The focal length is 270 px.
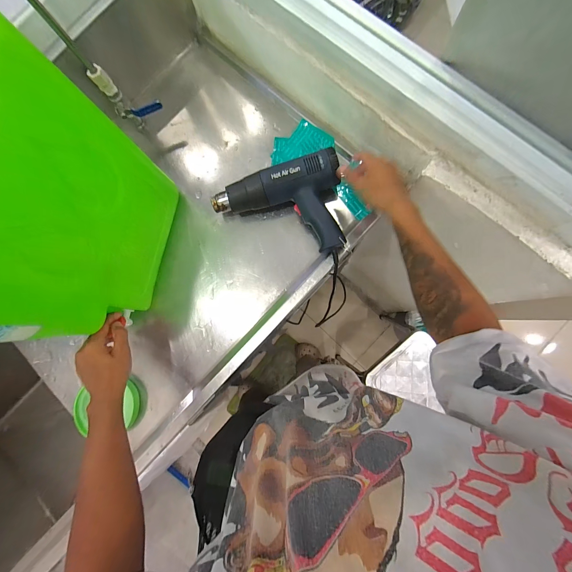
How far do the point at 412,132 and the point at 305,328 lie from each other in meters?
1.066

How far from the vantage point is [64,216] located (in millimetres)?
327

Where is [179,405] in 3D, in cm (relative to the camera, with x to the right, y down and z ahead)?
(-20.8, 23.2, 51.9)

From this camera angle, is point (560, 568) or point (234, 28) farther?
point (234, 28)

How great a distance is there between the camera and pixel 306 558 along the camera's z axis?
0.601 ft

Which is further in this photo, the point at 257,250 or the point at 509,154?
the point at 257,250

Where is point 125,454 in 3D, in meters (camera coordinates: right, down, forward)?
(-0.233, 0.245, 0.388)

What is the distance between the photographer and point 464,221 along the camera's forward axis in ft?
1.471

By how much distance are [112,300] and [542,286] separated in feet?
2.284

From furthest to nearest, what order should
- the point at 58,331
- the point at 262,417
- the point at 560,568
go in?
the point at 262,417, the point at 58,331, the point at 560,568

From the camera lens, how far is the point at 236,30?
53.9 cm

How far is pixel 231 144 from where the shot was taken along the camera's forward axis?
22.65 inches

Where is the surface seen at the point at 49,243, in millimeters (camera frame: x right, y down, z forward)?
(-282, -50, 318)

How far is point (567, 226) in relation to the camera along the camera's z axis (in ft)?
1.210

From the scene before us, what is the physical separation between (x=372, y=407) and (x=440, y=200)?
1.135ft

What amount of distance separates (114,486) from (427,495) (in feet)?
1.272

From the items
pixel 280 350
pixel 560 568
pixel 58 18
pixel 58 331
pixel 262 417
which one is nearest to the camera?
pixel 560 568

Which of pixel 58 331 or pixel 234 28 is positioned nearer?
pixel 58 331

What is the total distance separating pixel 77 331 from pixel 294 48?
583 millimetres

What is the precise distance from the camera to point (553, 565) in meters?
0.127

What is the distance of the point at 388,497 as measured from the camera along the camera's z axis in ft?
0.635

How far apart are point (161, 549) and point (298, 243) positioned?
1507mm

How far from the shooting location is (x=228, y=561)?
0.745 ft
